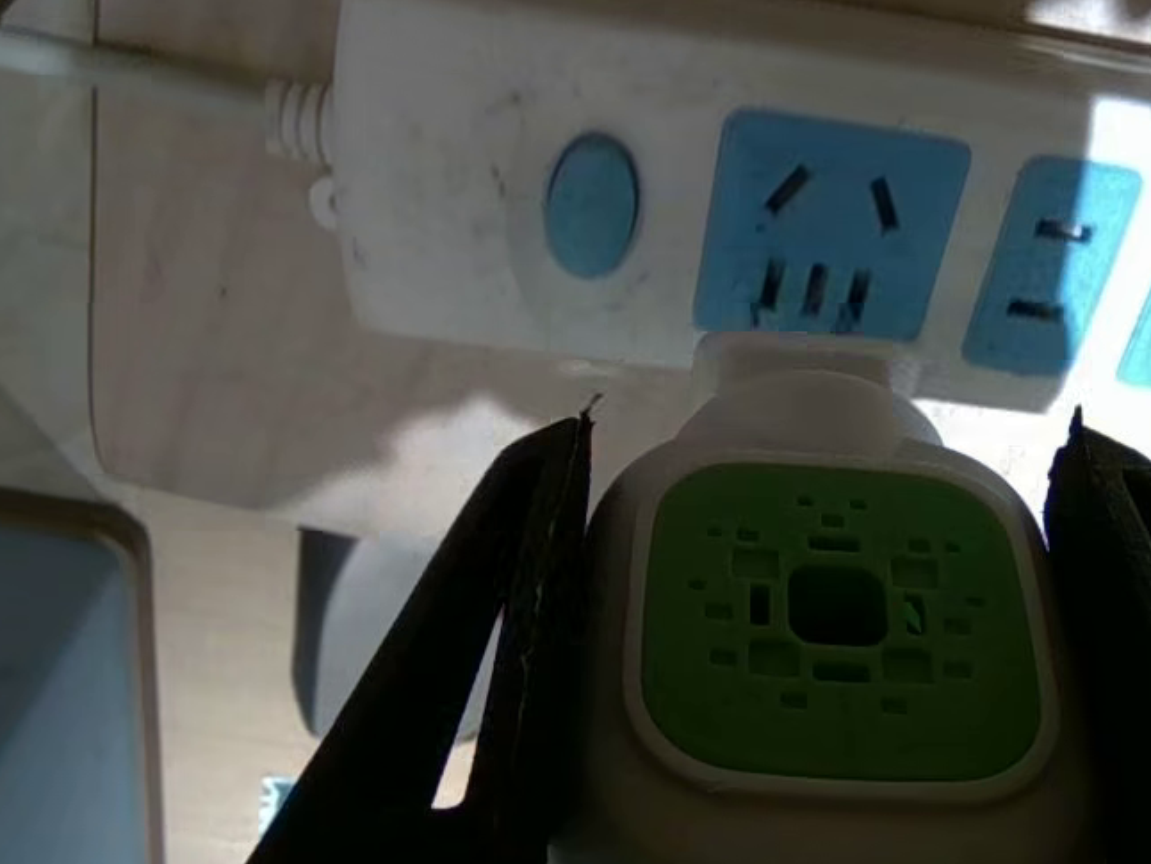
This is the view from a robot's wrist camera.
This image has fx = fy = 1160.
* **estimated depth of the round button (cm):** 15.5
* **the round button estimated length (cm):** 2.0
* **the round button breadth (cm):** 1.3
